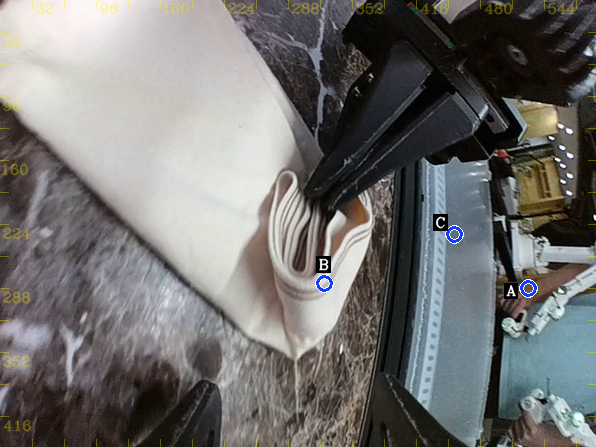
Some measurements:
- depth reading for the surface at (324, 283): 12.2 centimetres
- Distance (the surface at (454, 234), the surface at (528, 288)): 65.1 centimetres
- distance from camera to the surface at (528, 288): 74.6 centimetres
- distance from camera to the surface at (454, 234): 36.2 centimetres
